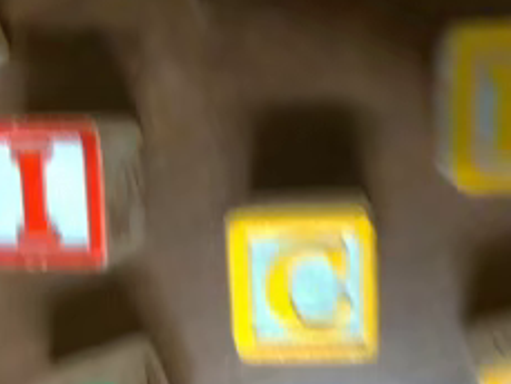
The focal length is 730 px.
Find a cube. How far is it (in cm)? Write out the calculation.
Position in the image: (52, 166)
Edge pixels: (54, 119), (54, 269)
Size in pixels = 269 − 119 = 150 px
Physical size ≈ 3.1 cm
Distance from the camera = focal length × physical size ÷ size in pixels = 730 × 3.1 ÷ 150 = 15.1 cm
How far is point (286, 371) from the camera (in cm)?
18.5
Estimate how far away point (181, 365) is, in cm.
18.8
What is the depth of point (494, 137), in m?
0.137
